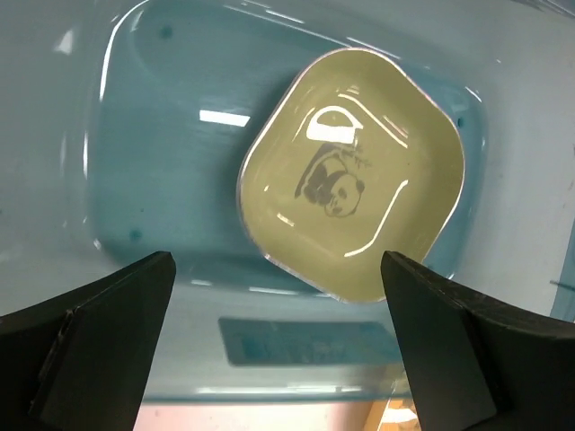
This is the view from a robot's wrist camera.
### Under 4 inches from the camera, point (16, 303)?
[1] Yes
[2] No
[2] No

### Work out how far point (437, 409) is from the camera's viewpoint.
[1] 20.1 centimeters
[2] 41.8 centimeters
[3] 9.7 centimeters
[3] 9.7 centimeters

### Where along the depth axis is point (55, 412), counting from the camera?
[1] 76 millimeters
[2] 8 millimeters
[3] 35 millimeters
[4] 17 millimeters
[1] 76 millimeters

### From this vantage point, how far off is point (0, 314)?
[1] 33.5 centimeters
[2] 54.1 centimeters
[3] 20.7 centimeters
[3] 20.7 centimeters

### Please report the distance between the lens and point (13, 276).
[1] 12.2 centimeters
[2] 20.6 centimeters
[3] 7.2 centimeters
[2] 20.6 centimeters

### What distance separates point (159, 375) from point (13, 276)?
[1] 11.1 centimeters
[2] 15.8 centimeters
[1] 11.1 centimeters

